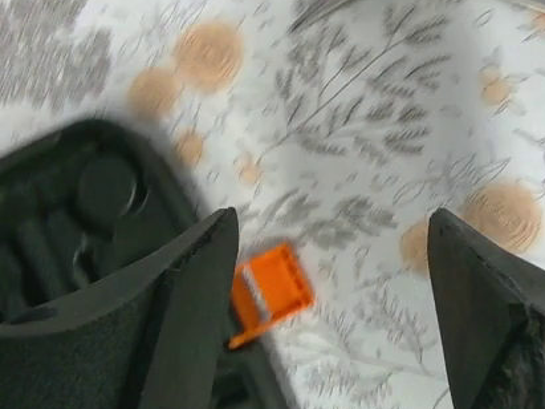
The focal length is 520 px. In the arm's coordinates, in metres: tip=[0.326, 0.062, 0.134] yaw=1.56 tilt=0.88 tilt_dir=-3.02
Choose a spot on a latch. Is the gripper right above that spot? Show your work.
Latch: at (271, 290)
Where the gripper would land: (373, 192)
Offset right in the image ≈ -0.055 m
Offset up in the image ≈ -0.053 m
Image right, in the arm's axes = (cos(yaw), sin(yaw)) = (cos(1.56), sin(1.56)) = (0.011, 1.000)
Image up, in the arm's axes = (-sin(yaw), cos(yaw)) = (-1.000, 0.011)
Move = offset right * image right + offset up * image up = -0.055 * (0.011, 1.000) + (-0.053) * (-1.000, 0.011) = (0.052, -0.056) m
Target = tip + move = (0.326, 0.062) + (0.052, -0.056) = (0.378, 0.006) m
Distance to move = sqrt(0.052^2 + (-0.056)^2) = 0.076 m
Lined up (within 0.02 m)? 0.076 >= 0.02, so no
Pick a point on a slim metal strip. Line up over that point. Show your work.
Slim metal strip: at (541, 1)
Where the gripper would land: (373, 192)
Offset right in the image ≈ 0.085 m
Offset up in the image ≈ 0.097 m
Image right, in the arm's axes = (cos(yaw), sin(yaw)) = (cos(1.56), sin(1.56)) = (0.011, 1.000)
Image up, in the arm's axes = (-sin(yaw), cos(yaw)) = (-1.000, 0.011)
Move = offset right * image right + offset up * image up = 0.085 * (0.011, 1.000) + 0.097 * (-1.000, 0.011) = (-0.096, 0.086) m
Target = tip + move = (0.326, 0.062) + (-0.096, 0.086) = (0.230, 0.148) m
Distance to move = sqrt((-0.096)^2 + 0.086^2) = 0.129 m
Lined up before the move (within 0.02 m)? 0.129 >= 0.02, so no
